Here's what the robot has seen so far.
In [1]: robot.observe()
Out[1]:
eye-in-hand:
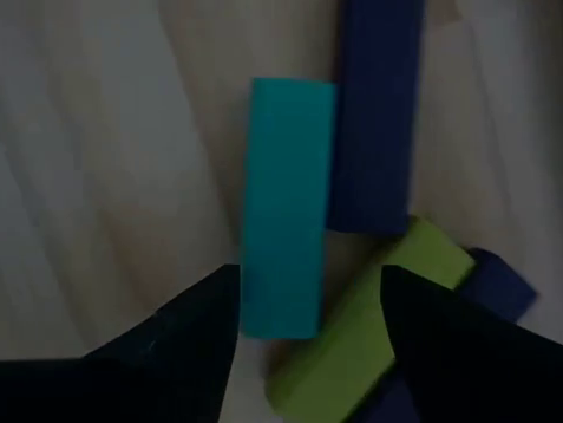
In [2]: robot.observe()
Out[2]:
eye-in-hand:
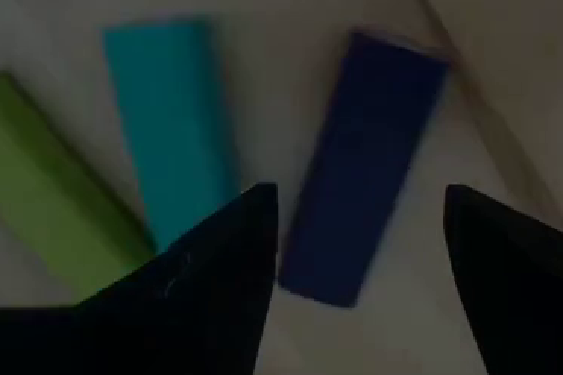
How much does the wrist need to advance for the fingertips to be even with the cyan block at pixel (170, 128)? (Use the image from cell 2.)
About 2.1 centimeters
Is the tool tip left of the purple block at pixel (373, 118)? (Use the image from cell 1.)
Yes
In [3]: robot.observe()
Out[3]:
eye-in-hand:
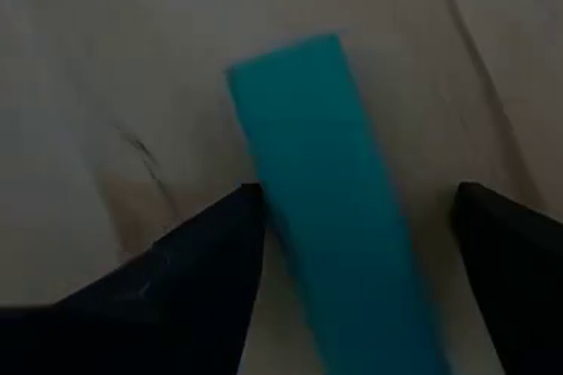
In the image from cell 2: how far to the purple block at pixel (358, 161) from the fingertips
About 1.6 centimeters
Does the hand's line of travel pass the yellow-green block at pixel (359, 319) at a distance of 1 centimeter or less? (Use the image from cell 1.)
No
